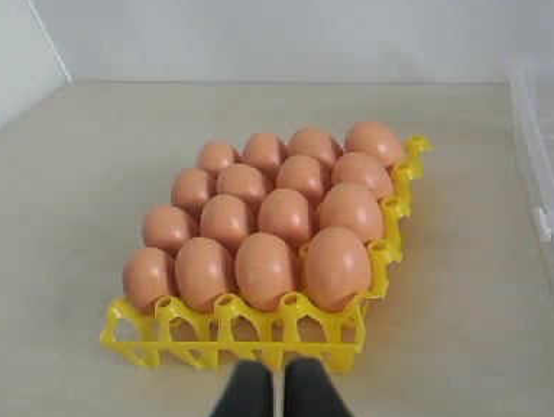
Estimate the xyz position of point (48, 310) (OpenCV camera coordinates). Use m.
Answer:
(-0.197, 0.088, 0.618)

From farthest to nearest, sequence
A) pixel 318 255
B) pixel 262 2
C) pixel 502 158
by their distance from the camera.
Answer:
pixel 262 2 → pixel 502 158 → pixel 318 255

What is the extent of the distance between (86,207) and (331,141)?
0.309 metres

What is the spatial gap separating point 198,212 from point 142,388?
145mm

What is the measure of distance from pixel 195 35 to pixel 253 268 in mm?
503

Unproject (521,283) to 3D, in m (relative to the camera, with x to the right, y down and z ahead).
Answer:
(0.162, 0.049, 0.473)

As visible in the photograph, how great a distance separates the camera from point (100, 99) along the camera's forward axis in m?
1.035

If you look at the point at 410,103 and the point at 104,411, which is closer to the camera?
the point at 104,411

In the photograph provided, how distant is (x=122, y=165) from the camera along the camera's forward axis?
826mm

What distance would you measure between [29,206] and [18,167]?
0.131 m

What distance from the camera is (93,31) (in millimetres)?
1002

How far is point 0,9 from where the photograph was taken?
1.008 m

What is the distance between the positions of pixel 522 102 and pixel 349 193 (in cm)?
15.6

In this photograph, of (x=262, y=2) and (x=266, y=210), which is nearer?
(x=266, y=210)

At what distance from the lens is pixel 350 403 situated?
42.9 cm

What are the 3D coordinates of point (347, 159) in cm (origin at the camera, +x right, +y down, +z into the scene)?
(5.4, -3.7, 54.4)

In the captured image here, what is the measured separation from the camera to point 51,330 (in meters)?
0.591

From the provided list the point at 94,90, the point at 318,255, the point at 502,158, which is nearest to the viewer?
the point at 318,255

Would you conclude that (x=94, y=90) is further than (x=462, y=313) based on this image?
Yes

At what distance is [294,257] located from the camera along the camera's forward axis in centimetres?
49.0

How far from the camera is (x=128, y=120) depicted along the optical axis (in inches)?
36.88

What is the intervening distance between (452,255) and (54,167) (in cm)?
54.9

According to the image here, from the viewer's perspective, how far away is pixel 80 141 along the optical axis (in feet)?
3.050
